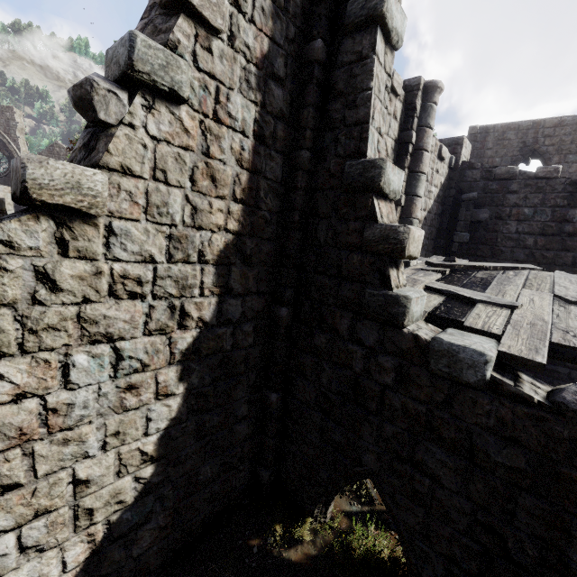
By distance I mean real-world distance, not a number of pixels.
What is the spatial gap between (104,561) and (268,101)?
267 inches

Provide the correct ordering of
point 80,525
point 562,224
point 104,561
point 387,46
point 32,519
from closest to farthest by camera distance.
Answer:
point 32,519
point 80,525
point 104,561
point 387,46
point 562,224

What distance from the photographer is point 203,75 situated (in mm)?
3553

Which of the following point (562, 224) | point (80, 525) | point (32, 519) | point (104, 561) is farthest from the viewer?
point (562, 224)

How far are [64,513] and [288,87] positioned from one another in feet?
21.2

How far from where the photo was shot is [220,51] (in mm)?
3660

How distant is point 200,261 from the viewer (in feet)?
13.1

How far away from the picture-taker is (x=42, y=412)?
297cm

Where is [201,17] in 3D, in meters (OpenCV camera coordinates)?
(-1.01, -3.14, 3.35)

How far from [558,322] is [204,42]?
246 inches

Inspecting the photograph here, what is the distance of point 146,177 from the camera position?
3.28m

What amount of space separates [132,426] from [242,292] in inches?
92.5

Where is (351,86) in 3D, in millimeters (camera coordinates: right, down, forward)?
(976, -3154, 4496)

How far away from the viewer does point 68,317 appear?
298cm

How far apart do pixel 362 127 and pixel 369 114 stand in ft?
0.60

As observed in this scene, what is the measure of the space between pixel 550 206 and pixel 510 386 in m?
9.95

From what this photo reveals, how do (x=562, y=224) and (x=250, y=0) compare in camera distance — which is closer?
(x=250, y=0)

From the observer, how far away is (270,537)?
5.09m

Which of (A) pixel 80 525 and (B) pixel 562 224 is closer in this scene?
(A) pixel 80 525

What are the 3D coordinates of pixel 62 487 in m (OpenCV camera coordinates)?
(-2.54, 2.24, 3.24)

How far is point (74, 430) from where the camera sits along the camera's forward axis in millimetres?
3225

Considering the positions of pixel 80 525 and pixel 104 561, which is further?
pixel 104 561

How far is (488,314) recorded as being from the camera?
4594 mm
